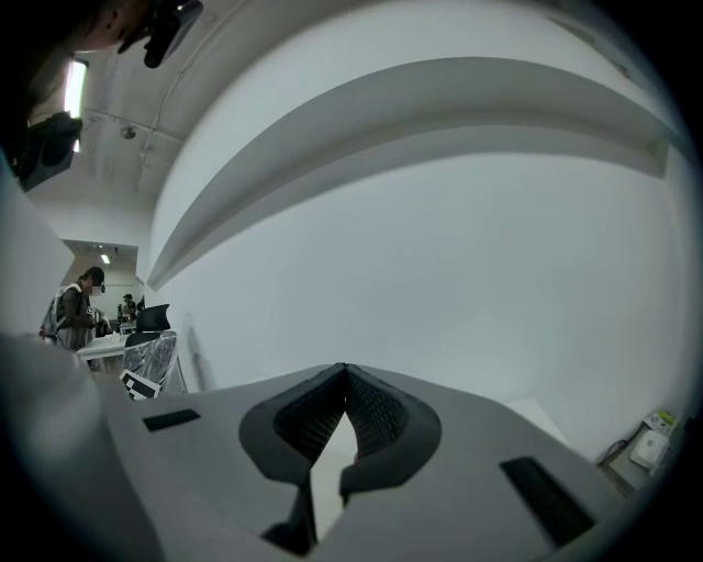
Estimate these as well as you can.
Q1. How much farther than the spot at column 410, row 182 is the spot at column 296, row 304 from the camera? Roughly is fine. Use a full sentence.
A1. The distance from the camera to the spot at column 296, row 304 exceeds that to the spot at column 410, row 182 by 5in.

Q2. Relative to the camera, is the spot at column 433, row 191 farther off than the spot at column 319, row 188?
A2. No.

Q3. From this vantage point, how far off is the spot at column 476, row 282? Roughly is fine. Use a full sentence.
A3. The z-distance from the camera to the spot at column 476, row 282 is 11in.

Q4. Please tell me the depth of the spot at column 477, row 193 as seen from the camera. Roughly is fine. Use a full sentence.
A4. The spot at column 477, row 193 lies at roughly 11in from the camera.

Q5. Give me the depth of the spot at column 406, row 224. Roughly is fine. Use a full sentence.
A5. Seen from the camera, the spot at column 406, row 224 lies at a depth of 13in.

